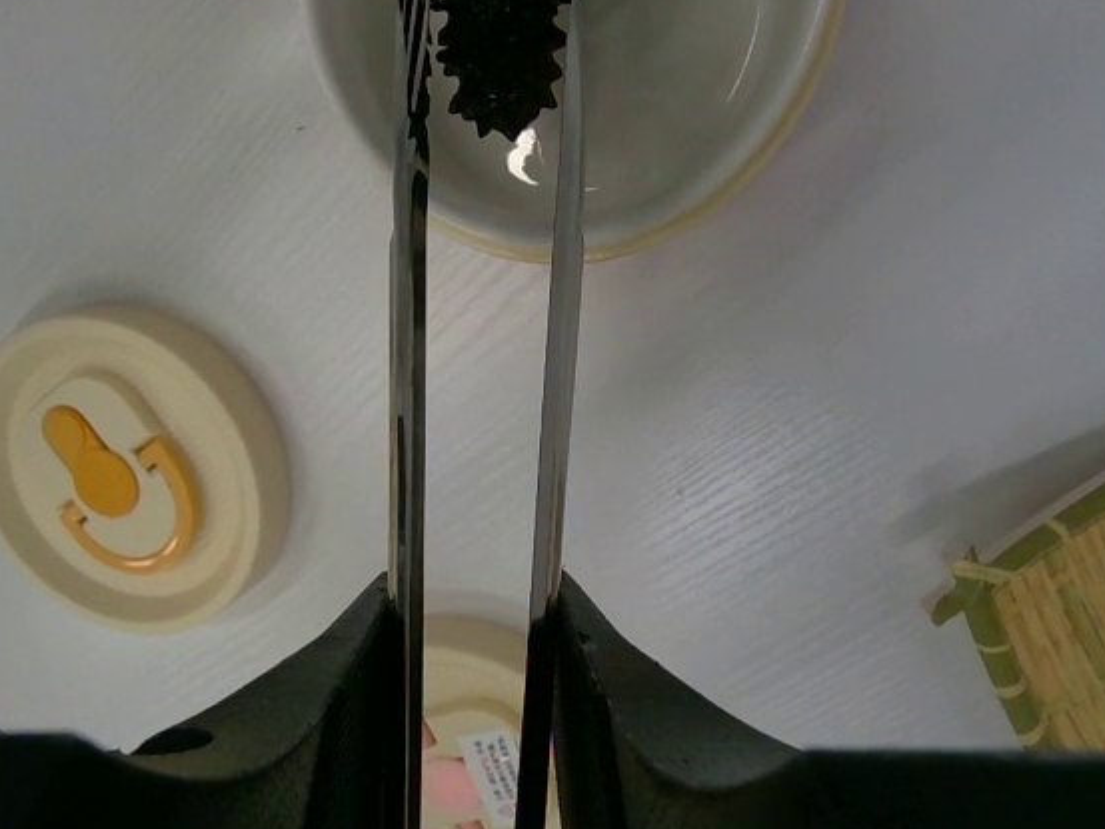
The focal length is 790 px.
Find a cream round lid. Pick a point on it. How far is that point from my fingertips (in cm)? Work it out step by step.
Where the fingertips would meet: at (473, 582), depth ≈ 14.9 cm
Cream round lid: at (126, 470), depth ≈ 26.1 cm
Forward = object depth - fingertip depth = 26.1 - 14.9 = 11.2 cm
Right of the fingertips ≈ -11.9 cm
Down from the fingertips ≈ -2.2 cm
Distance = sqrt(forward^2 + right^2 + down^2) = sqrt(11.2^2 + (-11.9)^2 + (-2.2)^2) = 16.5 cm
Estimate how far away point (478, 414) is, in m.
0.245
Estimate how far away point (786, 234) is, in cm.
20.9
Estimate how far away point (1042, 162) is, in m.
0.191
